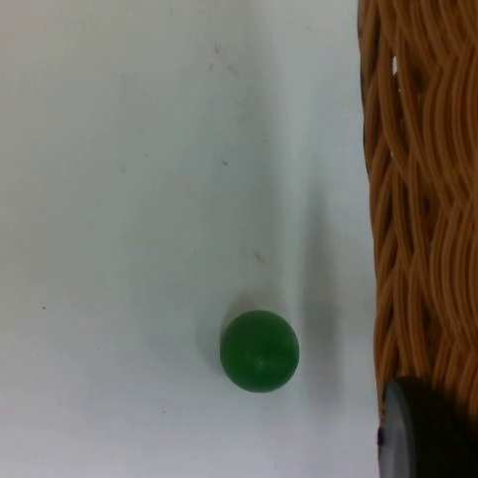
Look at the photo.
Query: Teleop here, how wide is the green ball at [258, 349] so I can set the jaws in millimetres? Roughly is fine.
Result: 43 mm
Query: Estimate how far from the lens the green ball at [258, 349] is. (Unit: millimetres) Roughly is fine.
Result: 322 mm
